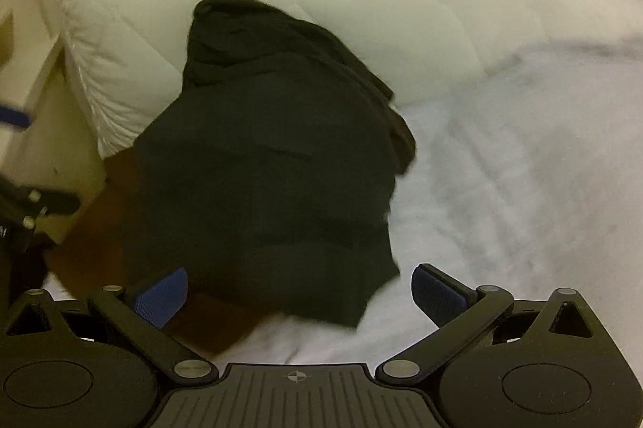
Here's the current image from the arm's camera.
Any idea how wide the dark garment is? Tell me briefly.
Somewhere near 11.7 in.
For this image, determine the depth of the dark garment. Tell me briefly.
Somewhere near 14.2 in.
